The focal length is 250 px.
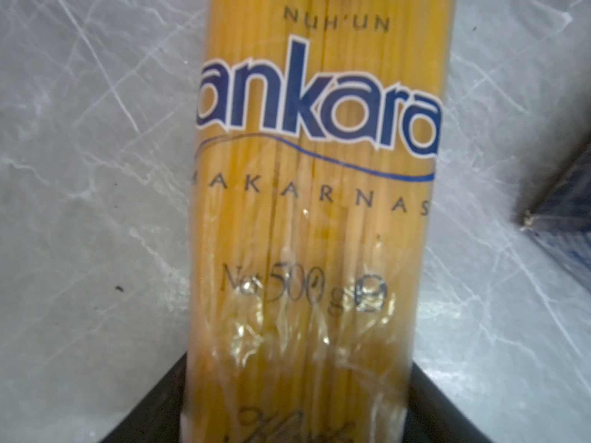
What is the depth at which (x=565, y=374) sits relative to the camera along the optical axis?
9.8cm

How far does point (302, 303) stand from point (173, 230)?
6.2 centimetres

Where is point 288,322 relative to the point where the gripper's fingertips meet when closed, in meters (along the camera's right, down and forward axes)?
(-0.001, -0.025, -0.031)

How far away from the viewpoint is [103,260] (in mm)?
98

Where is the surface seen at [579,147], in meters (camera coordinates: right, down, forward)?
(0.108, -0.027, 0.095)

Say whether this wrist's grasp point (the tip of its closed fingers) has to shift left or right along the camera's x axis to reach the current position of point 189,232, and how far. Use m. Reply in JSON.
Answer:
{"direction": "left", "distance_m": 0.040}

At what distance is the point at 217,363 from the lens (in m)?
0.06

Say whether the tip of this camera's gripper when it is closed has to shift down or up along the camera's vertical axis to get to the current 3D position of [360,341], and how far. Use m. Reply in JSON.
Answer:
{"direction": "up", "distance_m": 0.020}

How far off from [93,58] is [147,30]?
24mm

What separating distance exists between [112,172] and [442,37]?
0.12m

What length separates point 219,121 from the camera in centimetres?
6.6

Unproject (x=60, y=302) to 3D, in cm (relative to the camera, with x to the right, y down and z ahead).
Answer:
(-9.4, 3.0, 9.9)

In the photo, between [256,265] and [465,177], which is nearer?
[256,265]

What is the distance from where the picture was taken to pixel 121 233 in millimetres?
98

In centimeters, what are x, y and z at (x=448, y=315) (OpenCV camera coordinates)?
(6.0, 3.4, 9.8)

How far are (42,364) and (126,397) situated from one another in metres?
0.04

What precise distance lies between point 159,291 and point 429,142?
0.11 m

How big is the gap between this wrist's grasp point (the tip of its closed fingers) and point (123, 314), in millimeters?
69

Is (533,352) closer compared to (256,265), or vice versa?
(256,265)

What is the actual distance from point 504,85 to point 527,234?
0.178 feet

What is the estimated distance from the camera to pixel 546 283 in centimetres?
9.7

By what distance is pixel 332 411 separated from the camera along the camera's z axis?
2.57 inches

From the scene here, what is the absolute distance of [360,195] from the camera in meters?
0.07

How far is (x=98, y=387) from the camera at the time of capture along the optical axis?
0.10 metres

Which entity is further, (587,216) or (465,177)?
(465,177)
